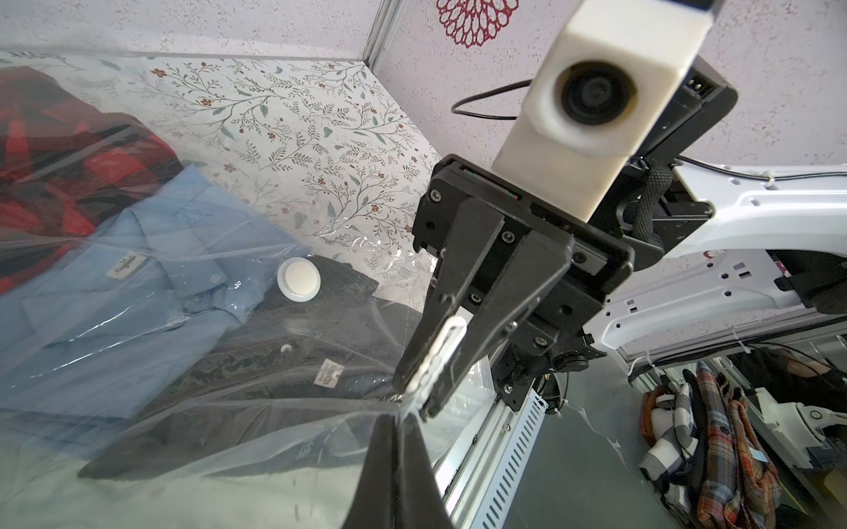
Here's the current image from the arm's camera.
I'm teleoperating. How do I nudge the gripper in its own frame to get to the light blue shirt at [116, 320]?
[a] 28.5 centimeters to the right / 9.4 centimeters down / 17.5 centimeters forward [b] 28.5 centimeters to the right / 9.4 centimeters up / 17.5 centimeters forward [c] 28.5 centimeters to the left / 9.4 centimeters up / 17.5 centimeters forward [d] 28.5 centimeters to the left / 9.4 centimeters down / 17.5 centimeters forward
d
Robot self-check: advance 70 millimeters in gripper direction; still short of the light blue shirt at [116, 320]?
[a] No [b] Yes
b
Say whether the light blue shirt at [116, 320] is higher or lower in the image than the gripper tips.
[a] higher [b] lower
a
